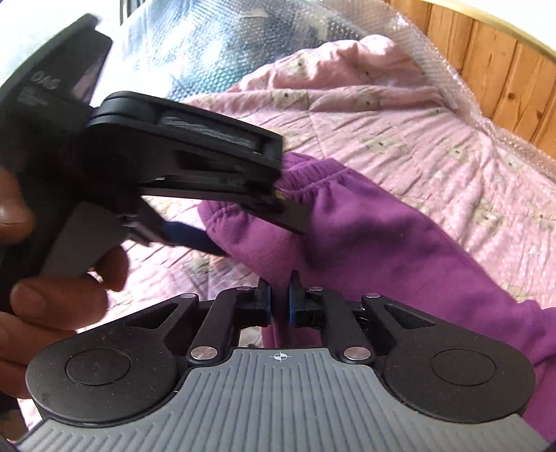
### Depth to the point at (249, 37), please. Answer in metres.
around 0.435 metres

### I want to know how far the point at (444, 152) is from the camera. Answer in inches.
around 13.4 inches

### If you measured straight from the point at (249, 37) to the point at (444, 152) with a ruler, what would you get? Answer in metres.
around 0.438 metres

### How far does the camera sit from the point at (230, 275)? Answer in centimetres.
around 22.0 centimetres

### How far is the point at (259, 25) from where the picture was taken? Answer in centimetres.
around 42.5 centimetres

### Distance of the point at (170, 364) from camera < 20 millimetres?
no

